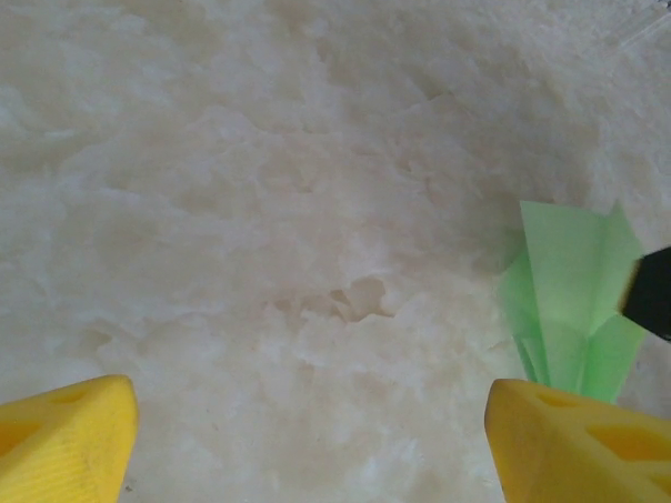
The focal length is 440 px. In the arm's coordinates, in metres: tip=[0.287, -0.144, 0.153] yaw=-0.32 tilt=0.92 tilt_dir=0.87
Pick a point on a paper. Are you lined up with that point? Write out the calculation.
Paper: pixel (563, 287)
Where the gripper would land, going straight down: (183, 405)
Error right in the image: about 0.276 m
Error up in the image: about 0.089 m
Image right, in the arm's axes = (cos(yaw), sin(yaw)) = (cos(-0.32), sin(-0.32)) = (0.949, -0.315)
Image up, in the arm's axes = (-sin(yaw), cos(yaw)) = (0.315, 0.949)
Move = error right * image right + error up * image up = 0.276 * (0.949, -0.315) + 0.089 * (0.315, 0.949) = (0.290, -0.002) m
New position = tip + move = (0.287, -0.144) + (0.290, -0.002) = (0.577, -0.146) m
Length of the move = sqrt(0.290^2 + (-0.002)^2) = 0.290 m
Lined up (within 0.02 m)? 0.290 >= 0.02, so no
